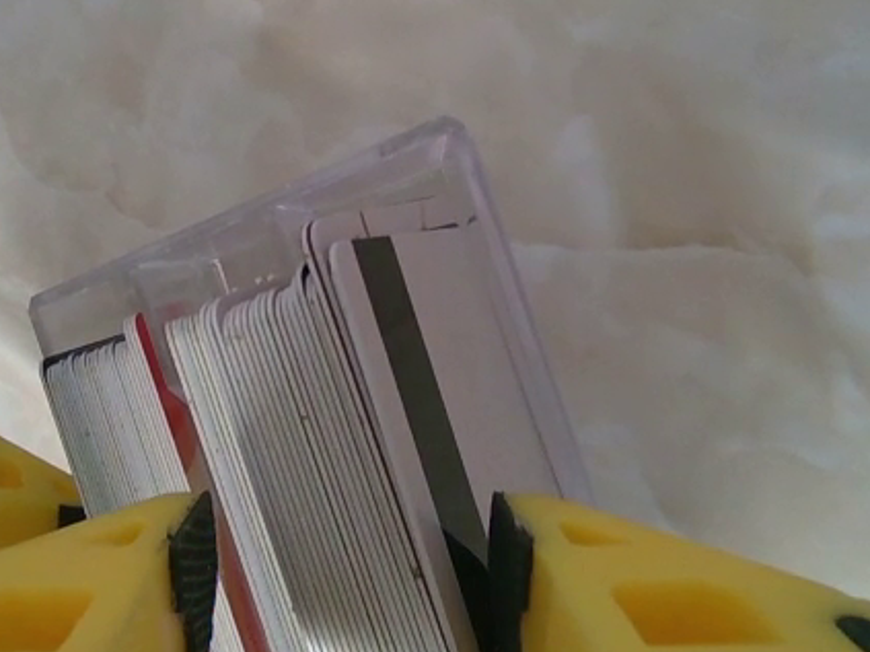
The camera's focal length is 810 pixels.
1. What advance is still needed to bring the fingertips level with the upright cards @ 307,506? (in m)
~0.011 metres
